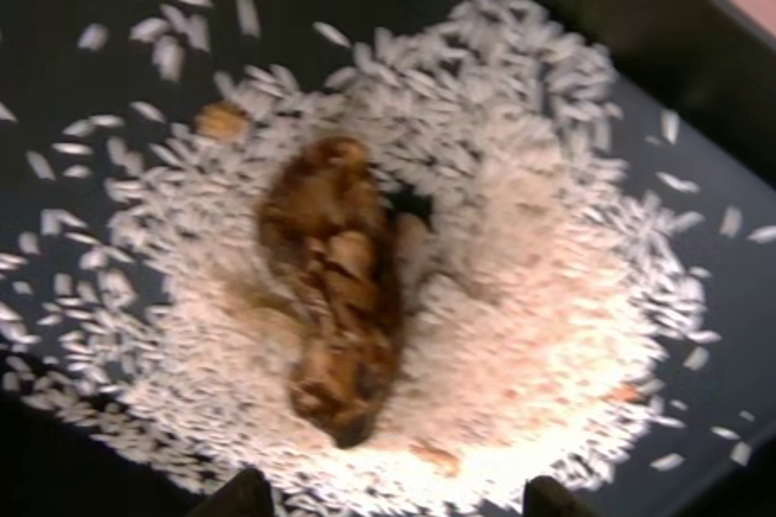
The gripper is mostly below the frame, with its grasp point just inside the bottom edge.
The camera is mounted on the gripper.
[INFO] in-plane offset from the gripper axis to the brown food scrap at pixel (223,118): left 3.9 cm / up 5.6 cm
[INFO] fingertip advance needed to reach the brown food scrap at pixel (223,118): 5.7 cm
